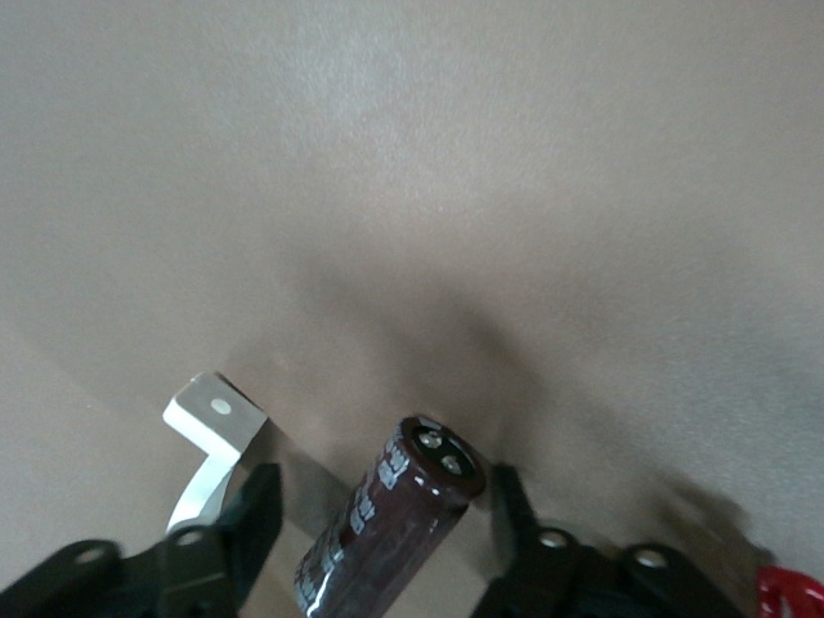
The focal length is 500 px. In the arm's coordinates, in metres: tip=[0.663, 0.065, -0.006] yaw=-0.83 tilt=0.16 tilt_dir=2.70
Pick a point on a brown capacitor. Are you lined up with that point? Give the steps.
Brown capacitor: at (385, 522)
Spot straight below the gripper: (384, 503)
Offset right in the picture ≈ 0.007 m
Offset up in the picture ≈ 0.012 m (as if seen from straight overhead; perspective puts the point's pixel below the landing spot)
Picture right, in the arm's axes = (cos(yaw), sin(yaw)) = (cos(-0.83), sin(-0.83)) = (0.675, -0.738)
Picture up, in the arm's axes = (-sin(yaw), cos(yaw)) = (0.738, 0.675)
Move = offset right × picture right + offset up × picture up = 0.007 × (0.675, -0.738) + 0.012 × (0.738, 0.675) = (0.014, 0.003) m
Target = tip + move = (0.663, 0.065) + (0.014, 0.003) = (0.677, 0.068) m
Length of the move = √(0.014² + 0.003²) = 0.014 m
Lined up (within 0.02 m)? 0.014 < 0.02, so yes
